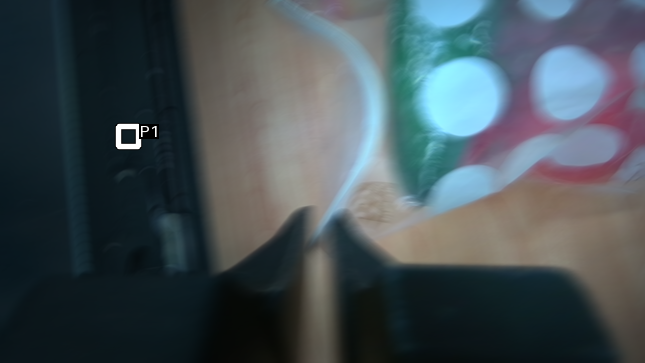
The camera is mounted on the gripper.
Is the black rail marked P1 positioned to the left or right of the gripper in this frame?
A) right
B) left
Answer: B
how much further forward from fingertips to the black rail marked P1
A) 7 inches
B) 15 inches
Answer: A
